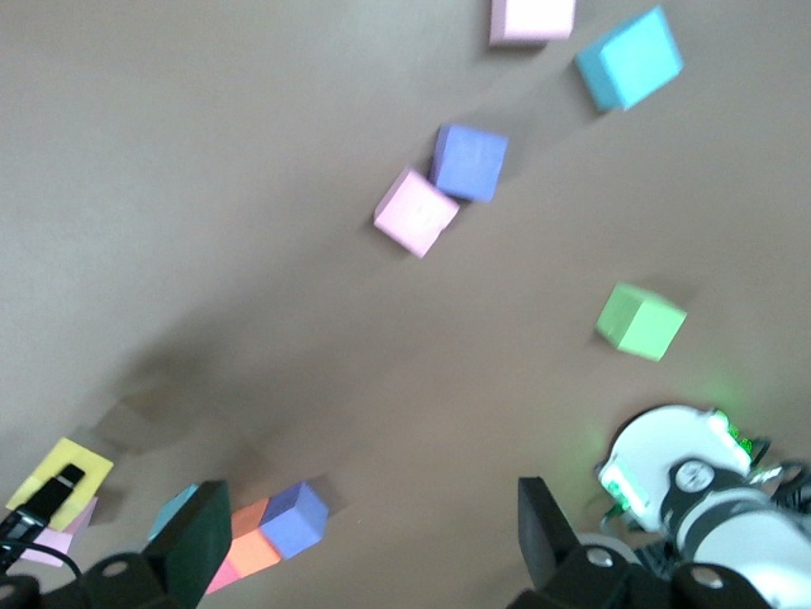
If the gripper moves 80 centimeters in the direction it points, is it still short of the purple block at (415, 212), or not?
No.
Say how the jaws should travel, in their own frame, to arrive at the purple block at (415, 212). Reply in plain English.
The TCP reaches the purple block at (415, 212) after a tool-frame translation of 0.8 inches right, 4.5 inches up and 13.2 inches forward.
